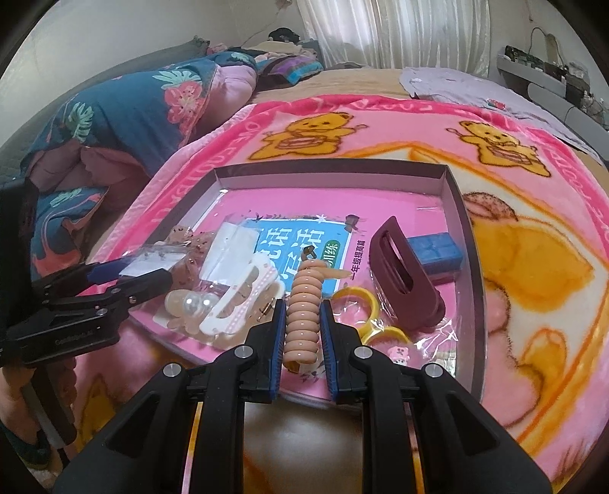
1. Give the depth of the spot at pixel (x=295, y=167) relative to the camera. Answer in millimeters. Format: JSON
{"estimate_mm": 268}
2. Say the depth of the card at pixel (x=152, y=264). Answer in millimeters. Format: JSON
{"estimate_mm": 168}
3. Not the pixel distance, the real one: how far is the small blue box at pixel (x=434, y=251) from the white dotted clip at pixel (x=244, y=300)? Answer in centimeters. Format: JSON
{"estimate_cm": 13.8}
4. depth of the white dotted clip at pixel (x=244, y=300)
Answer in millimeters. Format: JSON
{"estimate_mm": 154}
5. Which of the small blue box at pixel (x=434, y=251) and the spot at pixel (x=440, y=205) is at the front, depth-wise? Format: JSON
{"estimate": "small blue box at pixel (x=434, y=251)"}
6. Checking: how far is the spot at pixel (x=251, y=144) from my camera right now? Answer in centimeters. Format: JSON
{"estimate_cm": 43.0}
